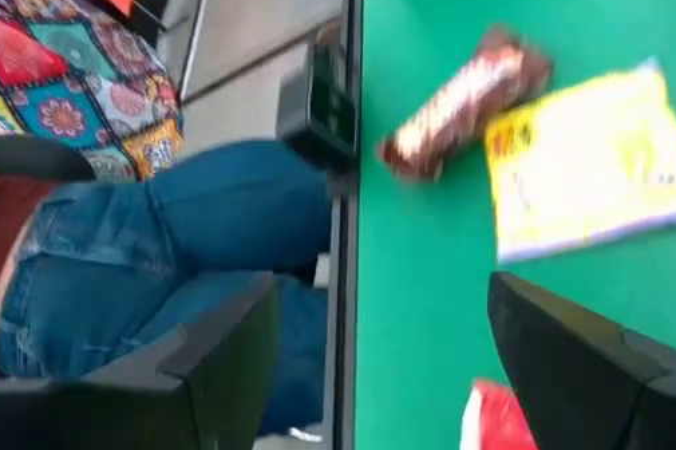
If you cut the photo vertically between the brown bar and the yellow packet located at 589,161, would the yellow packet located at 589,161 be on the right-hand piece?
Yes.
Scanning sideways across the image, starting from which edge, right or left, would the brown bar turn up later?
Left.
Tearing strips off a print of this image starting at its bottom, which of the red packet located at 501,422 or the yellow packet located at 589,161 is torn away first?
The red packet.
